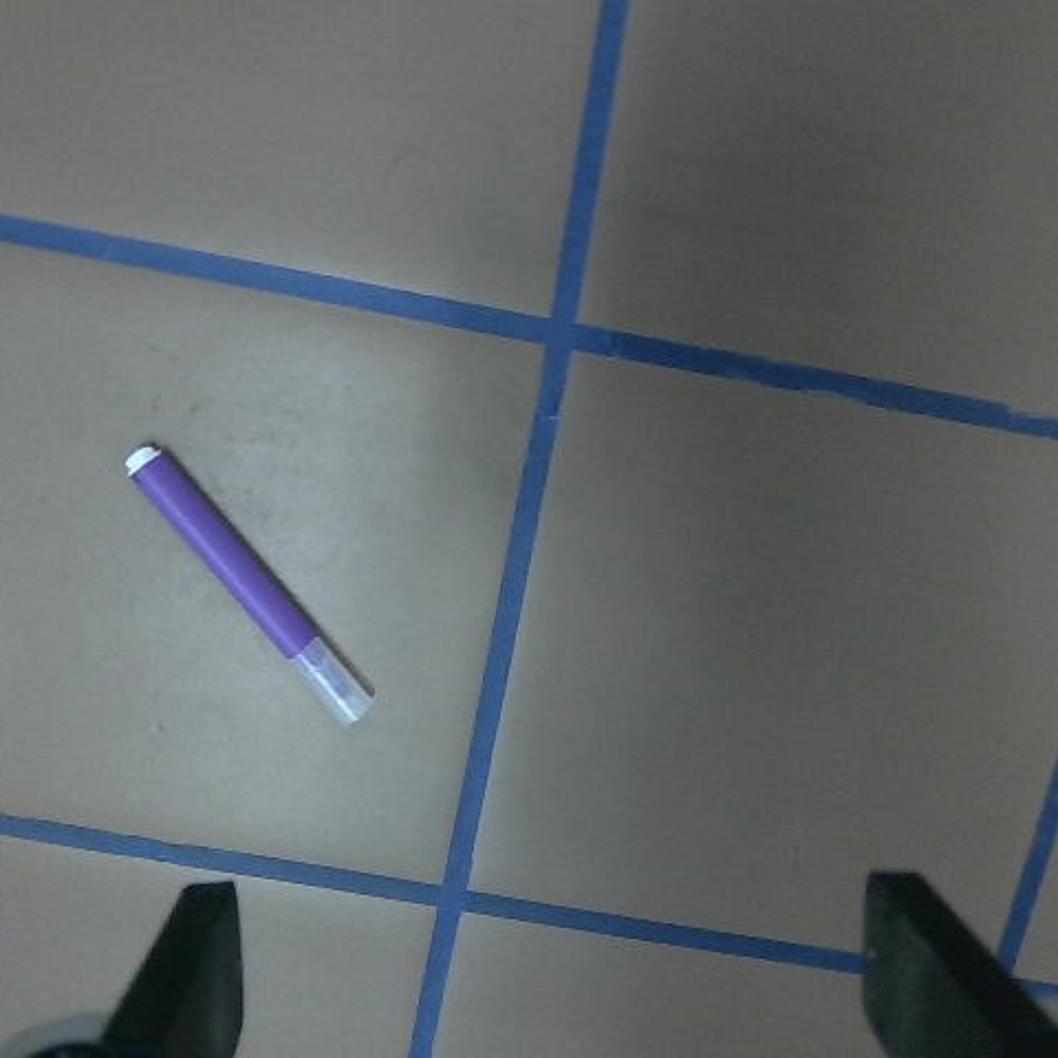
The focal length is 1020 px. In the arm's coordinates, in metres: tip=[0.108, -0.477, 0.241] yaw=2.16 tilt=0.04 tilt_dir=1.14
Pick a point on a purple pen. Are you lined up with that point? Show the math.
Purple pen: pixel (159, 474)
Going straight down, the gripper lands at: (488, 584)
Gap right in the picture ≈ -0.123 m
Gap up in the picture ≈ 0.048 m
Picture right, in the arm's axes = (cos(yaw), sin(yaw)) = (cos(2.16), sin(2.16)) = (-0.556, 0.831)
Picture up, in the arm's axes = (-sin(yaw), cos(yaw)) = (-0.831, -0.556)
Move = gap right × picture right + gap up × picture up = -0.123 × (-0.556, 0.831) + 0.048 × (-0.831, -0.556) = (0.029, -0.129) m
Goal = tip + move = (0.108, -0.477) + (0.029, -0.129) = (0.137, -0.606) m
Distance to move = √(0.029² + (-0.129)²) = 0.132 m
Lined up (within 0.02 m)? 0.132 ≥ 0.02, so no
